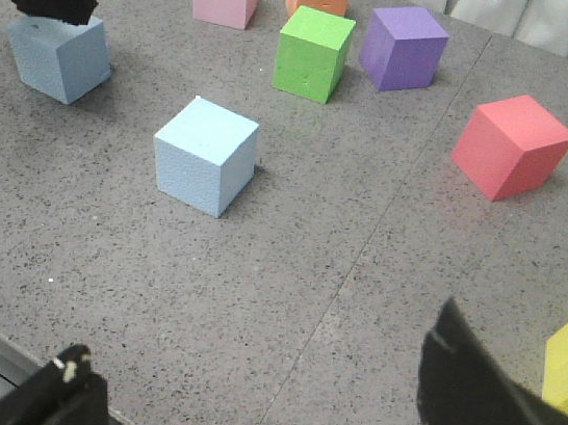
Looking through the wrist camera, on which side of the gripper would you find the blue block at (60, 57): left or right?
left
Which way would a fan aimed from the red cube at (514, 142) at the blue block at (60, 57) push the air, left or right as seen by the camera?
left
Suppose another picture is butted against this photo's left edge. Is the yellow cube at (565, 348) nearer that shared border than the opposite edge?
no
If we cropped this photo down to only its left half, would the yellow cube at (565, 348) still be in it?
no
